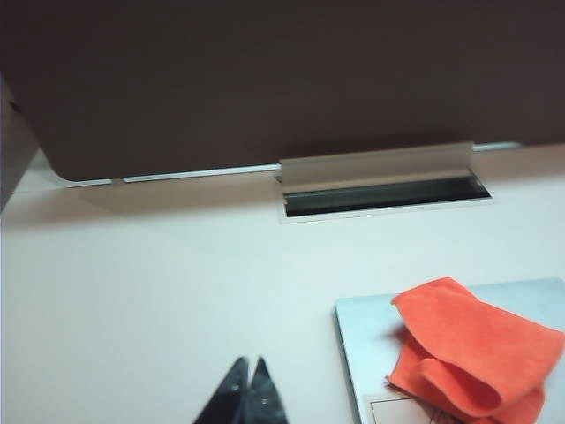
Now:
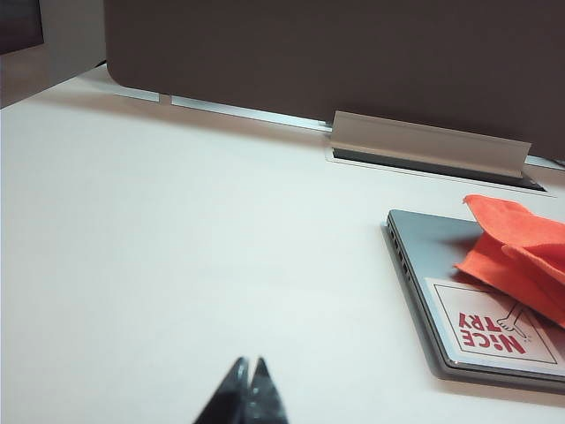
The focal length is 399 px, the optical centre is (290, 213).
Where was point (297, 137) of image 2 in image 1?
[249, 193]
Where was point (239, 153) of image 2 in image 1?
[197, 243]
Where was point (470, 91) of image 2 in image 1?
[405, 111]
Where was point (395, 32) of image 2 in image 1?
[317, 80]
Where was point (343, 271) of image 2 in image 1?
[299, 394]
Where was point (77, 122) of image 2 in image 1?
[43, 251]
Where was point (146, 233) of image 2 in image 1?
[131, 400]
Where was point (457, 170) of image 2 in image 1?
[405, 193]
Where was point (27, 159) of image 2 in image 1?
[14, 329]
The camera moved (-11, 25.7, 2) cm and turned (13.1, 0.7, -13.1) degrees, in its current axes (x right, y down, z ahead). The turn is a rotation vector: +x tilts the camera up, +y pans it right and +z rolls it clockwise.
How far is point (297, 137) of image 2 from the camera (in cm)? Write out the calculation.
Same point in image 1: (249, 193)
Lens distortion: small
Without the rotation = (249, 193) rotated by (-13.1, -0.7, 13.1) degrees = (239, 275)
Parallax in y = 275 − 137 = 138 px
Pixels from centre = 275 − 213 = 62 px
Depth = (focal length × move down − pixels from centre × move ahead) ÷ parallax = (399 × 25.7 − 62 × 2) ÷ 138 = (10254.3 − 124) ÷ 138 = 10130.3 ÷ 138 = 73.4 cm
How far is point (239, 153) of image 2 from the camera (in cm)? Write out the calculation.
Same point in image 1: (197, 243)
Lens distortion: small
Without the rotation = (197, 243) rotated by (-13.1, -0.7, 13.1) degrees = (173, 314)
Parallax in y = 314 − 153 = 161 px
Pixels from centre = 314 − 213 = 101 px
Depth = (focal length × move down − pixels from centre × move ahead) ÷ parallax = (399 × 25.7 − 101 × 2) ÷ 161 = (10254.3 − 202) ÷ 161 = 10052.3 ÷ 161 = 62.4 cm
